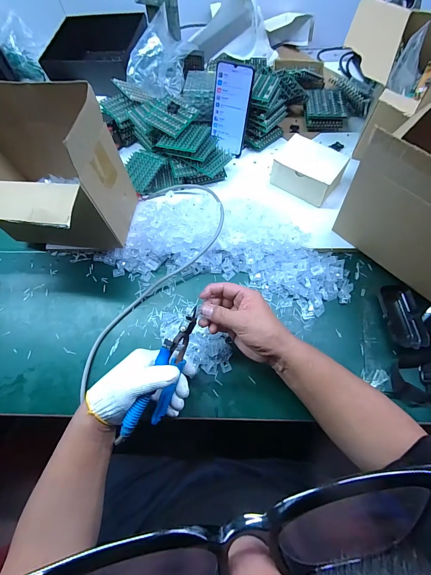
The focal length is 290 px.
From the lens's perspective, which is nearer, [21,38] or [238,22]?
[238,22]

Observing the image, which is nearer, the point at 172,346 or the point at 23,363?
the point at 172,346

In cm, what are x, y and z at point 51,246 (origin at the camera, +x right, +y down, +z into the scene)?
(-32.1, -7.9, 57.2)

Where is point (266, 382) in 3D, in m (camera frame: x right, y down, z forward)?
(0.082, 0.151, 0.466)

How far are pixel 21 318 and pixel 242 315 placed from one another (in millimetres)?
400

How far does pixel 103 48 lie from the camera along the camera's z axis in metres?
0.87

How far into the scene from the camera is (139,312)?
52.1 centimetres

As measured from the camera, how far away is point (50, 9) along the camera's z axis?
77.7 centimetres

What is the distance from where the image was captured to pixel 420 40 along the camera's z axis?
498 millimetres

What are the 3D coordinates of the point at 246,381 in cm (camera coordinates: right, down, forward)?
(5.1, 15.2, 47.2)

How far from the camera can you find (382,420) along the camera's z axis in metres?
0.37

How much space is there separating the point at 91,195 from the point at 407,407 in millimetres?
584

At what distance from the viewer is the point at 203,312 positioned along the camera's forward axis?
0.42 m

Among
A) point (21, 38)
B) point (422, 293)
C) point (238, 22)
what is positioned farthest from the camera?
point (21, 38)

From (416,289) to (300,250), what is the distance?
7.90 inches

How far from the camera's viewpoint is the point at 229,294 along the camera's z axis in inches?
17.19

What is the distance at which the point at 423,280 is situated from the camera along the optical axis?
471 mm

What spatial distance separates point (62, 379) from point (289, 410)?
366 mm

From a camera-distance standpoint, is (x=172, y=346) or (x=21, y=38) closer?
(x=172, y=346)

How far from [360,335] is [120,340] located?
16.18 inches

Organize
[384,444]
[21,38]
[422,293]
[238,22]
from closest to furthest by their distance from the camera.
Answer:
1. [384,444]
2. [422,293]
3. [238,22]
4. [21,38]

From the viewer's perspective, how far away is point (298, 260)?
521mm

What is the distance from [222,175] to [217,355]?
377 mm
